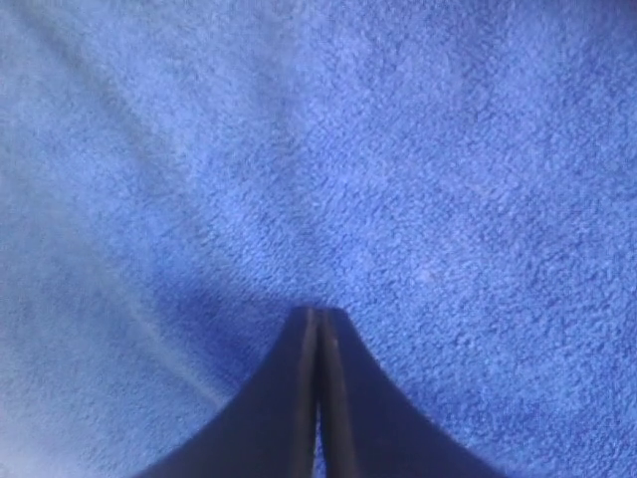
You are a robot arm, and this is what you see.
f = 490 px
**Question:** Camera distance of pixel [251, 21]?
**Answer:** Close to 10.6 cm.

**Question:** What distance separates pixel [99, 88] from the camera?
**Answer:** I'd say 11.3 cm.

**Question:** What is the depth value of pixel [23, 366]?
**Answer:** Pixel [23, 366] sits about 12.2 cm away.

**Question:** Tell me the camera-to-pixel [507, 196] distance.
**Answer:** Maybe 10.2 cm.

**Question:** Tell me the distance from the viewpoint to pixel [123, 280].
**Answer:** Approximately 11.9 cm.

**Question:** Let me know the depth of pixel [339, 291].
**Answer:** Around 11.1 cm.

